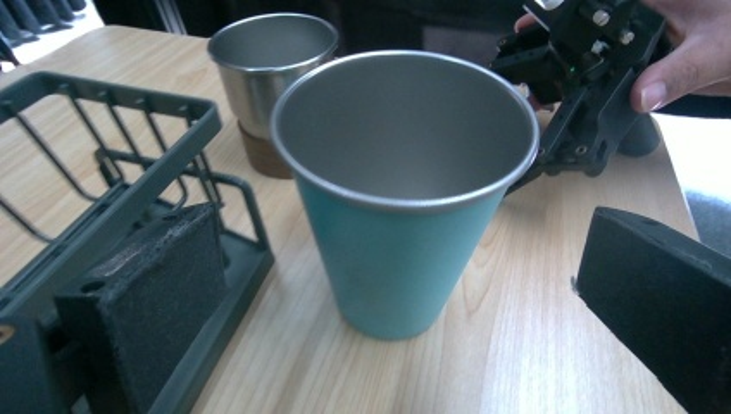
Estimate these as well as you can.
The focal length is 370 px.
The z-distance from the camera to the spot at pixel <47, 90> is 161 mm.
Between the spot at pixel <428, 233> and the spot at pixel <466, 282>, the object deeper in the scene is the spot at pixel <466, 282>.
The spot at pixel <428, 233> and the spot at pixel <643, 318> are 51 mm apart.
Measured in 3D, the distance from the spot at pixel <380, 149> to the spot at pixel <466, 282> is 90 mm.
